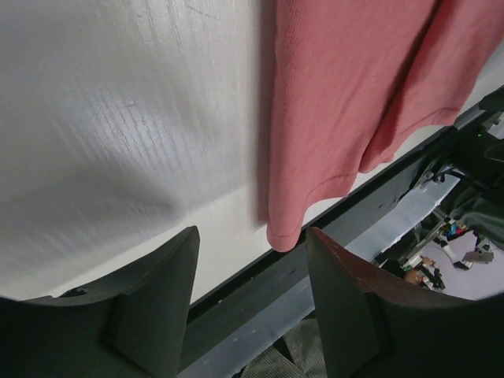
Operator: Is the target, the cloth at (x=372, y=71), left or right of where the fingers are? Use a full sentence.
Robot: To line up with the cloth at (x=372, y=71), the gripper must shift right.
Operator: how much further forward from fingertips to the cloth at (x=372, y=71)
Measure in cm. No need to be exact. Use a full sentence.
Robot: To be level with the cloth at (x=372, y=71), the gripper must still advance 7 centimeters.
